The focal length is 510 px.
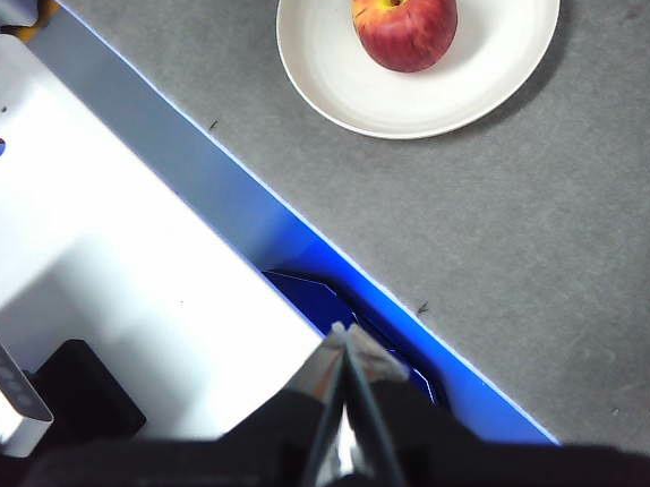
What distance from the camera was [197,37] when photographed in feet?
1.415

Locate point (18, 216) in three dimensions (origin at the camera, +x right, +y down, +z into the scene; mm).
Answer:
(-253, -22, 437)

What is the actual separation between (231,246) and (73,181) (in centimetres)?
15.4

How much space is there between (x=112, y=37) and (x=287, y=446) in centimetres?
47.0

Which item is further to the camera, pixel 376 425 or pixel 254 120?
pixel 254 120

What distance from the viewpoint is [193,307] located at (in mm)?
379

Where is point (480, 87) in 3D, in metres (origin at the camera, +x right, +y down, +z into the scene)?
(0.109, -0.109, 0.354)

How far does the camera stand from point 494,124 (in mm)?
354

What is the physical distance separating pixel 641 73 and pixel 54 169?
1.480 ft

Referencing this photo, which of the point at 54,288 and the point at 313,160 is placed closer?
the point at 313,160

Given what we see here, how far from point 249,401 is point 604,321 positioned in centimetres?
23.6

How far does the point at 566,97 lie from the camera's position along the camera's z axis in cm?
34.4

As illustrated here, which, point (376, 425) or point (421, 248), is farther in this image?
point (421, 248)

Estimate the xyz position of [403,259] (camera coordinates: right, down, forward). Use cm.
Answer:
(5.4, 1.1, 34.9)

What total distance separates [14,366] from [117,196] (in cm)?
15.3

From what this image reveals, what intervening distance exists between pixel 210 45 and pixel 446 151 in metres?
0.216

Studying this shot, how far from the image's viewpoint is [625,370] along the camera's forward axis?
300 millimetres

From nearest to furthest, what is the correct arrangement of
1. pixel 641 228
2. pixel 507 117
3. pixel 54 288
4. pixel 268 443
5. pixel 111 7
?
pixel 268 443, pixel 641 228, pixel 507 117, pixel 54 288, pixel 111 7

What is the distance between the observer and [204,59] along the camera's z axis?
16.72 inches

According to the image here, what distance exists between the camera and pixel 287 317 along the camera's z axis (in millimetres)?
360

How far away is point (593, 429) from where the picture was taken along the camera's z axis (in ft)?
0.977

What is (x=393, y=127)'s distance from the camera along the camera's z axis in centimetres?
36.4

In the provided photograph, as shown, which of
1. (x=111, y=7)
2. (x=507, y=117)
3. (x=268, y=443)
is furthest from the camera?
(x=111, y=7)
